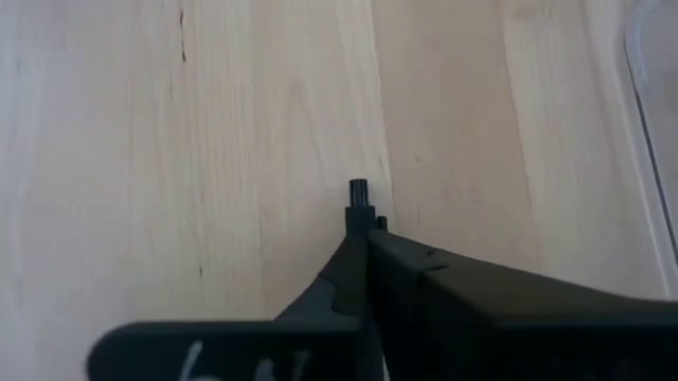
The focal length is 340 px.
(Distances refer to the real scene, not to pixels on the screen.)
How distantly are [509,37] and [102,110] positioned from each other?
146 mm

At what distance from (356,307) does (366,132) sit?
0.069 m

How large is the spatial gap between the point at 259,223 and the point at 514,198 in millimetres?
85

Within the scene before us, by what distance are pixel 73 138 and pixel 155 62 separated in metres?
0.039

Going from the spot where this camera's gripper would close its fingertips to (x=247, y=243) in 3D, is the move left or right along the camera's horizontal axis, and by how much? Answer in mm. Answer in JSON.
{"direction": "left", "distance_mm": 40}

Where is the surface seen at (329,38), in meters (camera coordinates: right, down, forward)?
(-0.002, -0.054, 0.122)

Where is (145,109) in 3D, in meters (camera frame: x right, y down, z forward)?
(-0.068, -0.029, 0.121)

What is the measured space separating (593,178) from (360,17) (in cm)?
9.6

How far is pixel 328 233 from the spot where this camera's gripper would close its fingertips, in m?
0.015

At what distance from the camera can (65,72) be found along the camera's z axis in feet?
0.407

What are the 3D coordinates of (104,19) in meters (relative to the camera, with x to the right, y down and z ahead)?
(-0.086, -0.064, 0.126)

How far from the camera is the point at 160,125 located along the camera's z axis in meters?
0.120

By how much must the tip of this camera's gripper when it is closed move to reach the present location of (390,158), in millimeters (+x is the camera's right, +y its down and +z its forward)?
(7, -30, 7)

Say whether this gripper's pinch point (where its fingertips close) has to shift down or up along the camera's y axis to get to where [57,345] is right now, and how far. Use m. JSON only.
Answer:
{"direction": "down", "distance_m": 0.032}

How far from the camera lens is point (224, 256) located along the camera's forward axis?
0.373 feet

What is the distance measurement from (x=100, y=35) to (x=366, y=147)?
106mm

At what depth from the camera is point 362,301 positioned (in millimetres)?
65

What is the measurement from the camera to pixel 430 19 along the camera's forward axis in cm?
12.1

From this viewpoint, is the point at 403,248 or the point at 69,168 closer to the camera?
the point at 403,248

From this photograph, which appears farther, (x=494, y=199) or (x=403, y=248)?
(x=494, y=199)

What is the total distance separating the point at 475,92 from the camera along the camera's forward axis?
0.117m

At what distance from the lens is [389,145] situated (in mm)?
116

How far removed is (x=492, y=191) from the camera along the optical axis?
0.371 ft

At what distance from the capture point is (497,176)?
11.4cm

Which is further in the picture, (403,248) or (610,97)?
(610,97)
